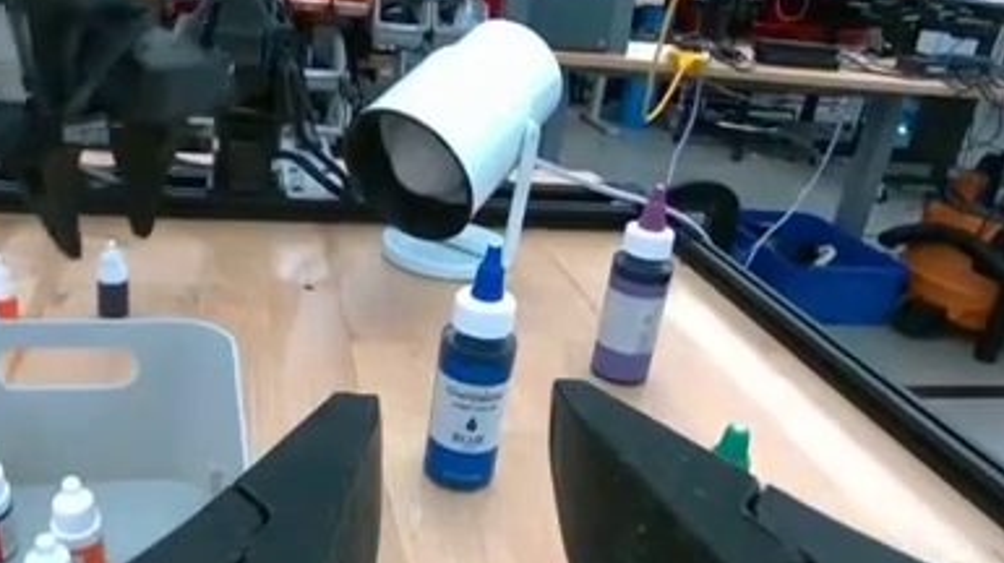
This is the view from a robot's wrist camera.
(1) Which way do you tap the purple bottle at (x=637, y=285), right or left in this view, to open the gap between it and the blue bottle at (x=475, y=345)?
[1] left
[2] right
Solution: [2]
(2) If the purple bottle at (x=637, y=285) were nudged slightly to the right in the image, would the gap between it and the blue bottle at (x=475, y=345) in the photo shrink?
[1] yes
[2] no
Solution: [2]
